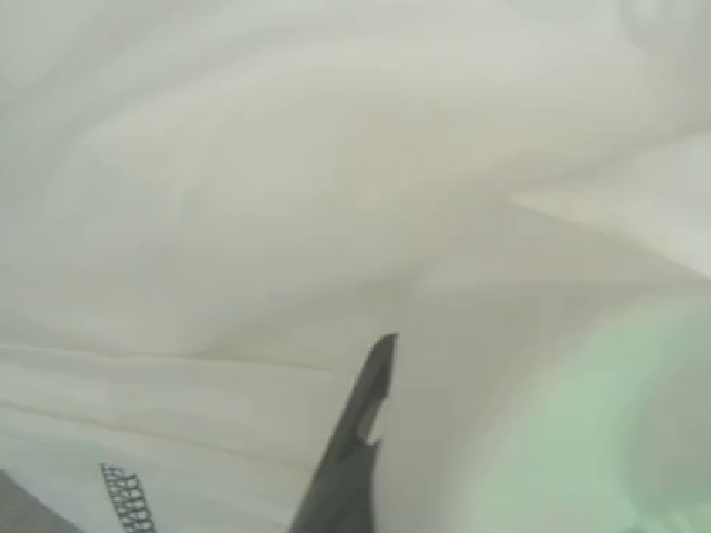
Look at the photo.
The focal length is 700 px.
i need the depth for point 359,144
That's 17.5 centimetres.
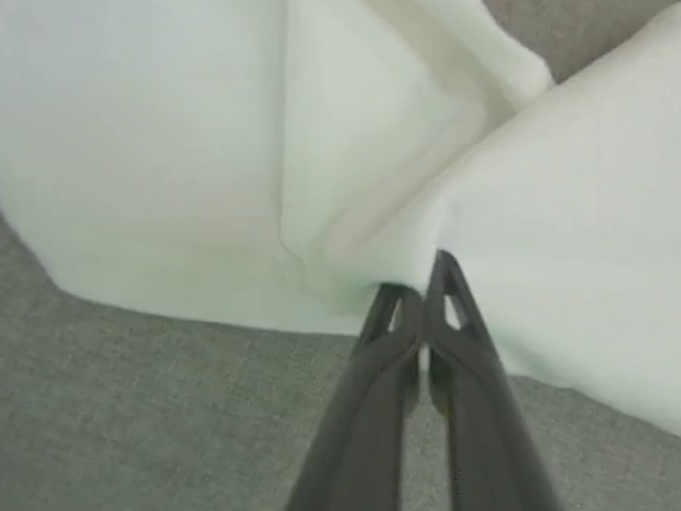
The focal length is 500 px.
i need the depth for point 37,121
That's 13.4 centimetres.
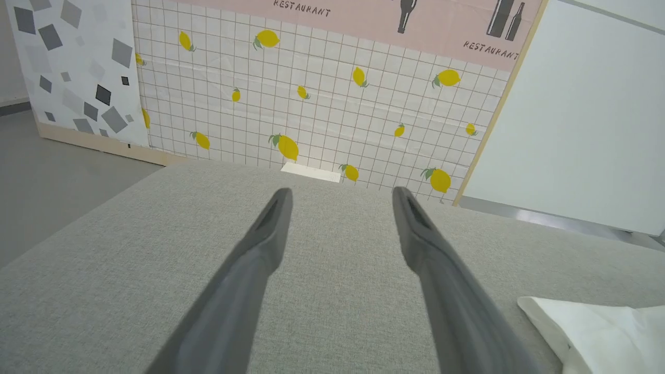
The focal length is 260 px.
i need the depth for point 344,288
That's 25.4 centimetres.
